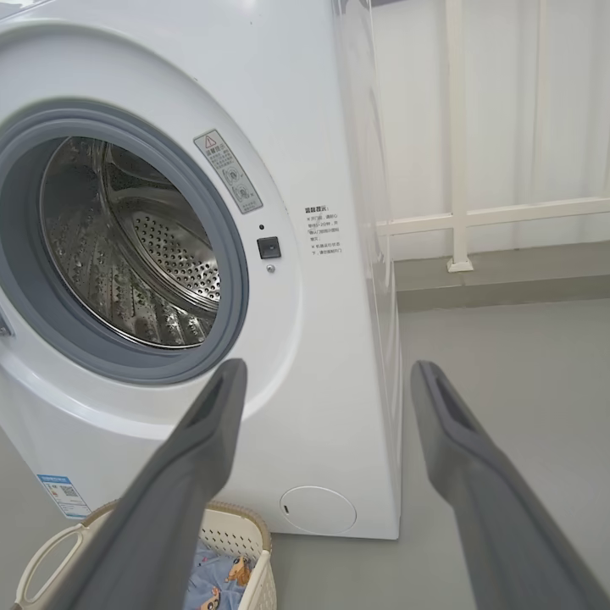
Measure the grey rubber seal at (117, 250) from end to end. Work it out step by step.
Actual size ≈ 32.5 cm
Opposite edges: (26, 112), (198, 374)
Apparent size = √((198 - 26)² + (374 - 112)²) = 313 px
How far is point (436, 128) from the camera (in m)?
1.02
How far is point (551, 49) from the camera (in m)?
0.91
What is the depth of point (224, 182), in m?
0.39
